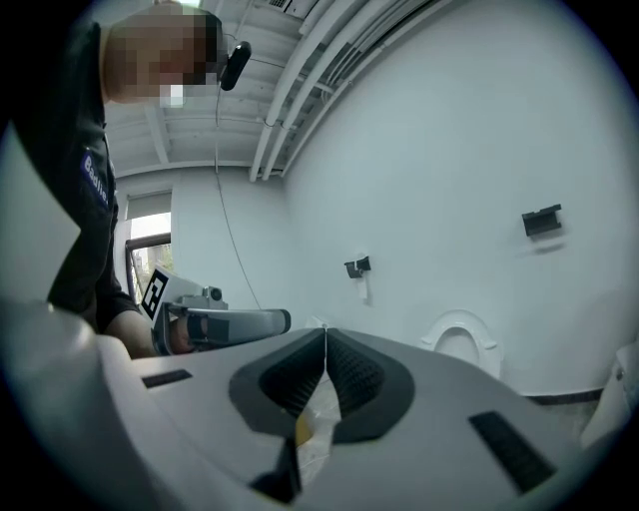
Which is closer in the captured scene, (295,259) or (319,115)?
(319,115)

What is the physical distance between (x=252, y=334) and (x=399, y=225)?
980mm

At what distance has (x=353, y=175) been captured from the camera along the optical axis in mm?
1105

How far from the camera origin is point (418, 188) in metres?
0.743

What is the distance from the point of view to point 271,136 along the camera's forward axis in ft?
5.052

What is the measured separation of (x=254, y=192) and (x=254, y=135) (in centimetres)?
76.8

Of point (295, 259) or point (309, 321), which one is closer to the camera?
point (309, 321)

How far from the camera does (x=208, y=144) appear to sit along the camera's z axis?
1.380 meters

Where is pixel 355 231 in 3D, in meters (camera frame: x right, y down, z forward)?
(0.272, -0.187, 1.182)

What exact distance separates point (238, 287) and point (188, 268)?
621 millimetres

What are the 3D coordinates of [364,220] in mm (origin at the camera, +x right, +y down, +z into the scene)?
(324, -258, 1097)

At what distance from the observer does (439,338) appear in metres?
0.484

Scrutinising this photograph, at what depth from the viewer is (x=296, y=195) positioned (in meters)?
1.890

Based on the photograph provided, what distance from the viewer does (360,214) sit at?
3.676 ft

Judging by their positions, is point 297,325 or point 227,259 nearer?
point 227,259

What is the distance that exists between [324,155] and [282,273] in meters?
1.465

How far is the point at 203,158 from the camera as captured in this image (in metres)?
1.462

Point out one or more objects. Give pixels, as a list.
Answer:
- seat [461, 339]
